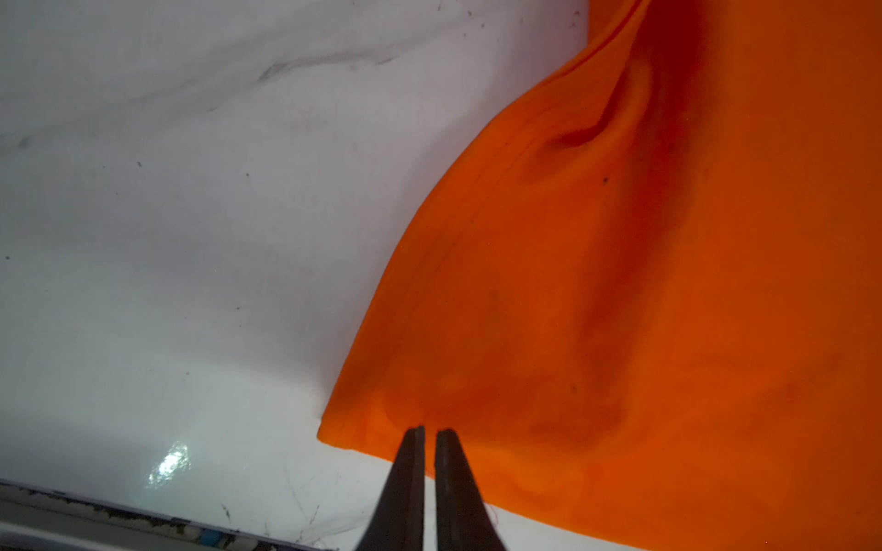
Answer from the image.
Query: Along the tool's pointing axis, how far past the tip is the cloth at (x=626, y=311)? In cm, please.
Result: 2.4 centimetres
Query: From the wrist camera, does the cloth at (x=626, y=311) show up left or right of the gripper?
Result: Right
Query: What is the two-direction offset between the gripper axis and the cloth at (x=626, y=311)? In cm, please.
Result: Right: 6.4 centimetres and up: 3.1 centimetres
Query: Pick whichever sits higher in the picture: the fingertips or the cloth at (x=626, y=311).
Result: The cloth at (x=626, y=311)
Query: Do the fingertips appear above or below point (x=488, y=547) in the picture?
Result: Above
